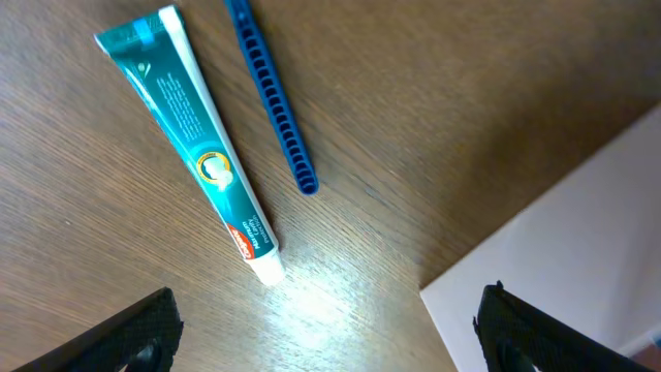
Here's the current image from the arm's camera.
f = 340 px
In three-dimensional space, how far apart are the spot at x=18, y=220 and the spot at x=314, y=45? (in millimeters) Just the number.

183

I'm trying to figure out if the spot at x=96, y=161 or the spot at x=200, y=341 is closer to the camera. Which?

spot at x=96, y=161

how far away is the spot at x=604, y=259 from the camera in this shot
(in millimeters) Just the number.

164

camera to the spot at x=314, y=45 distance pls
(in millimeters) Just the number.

161

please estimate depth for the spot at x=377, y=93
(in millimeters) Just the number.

174

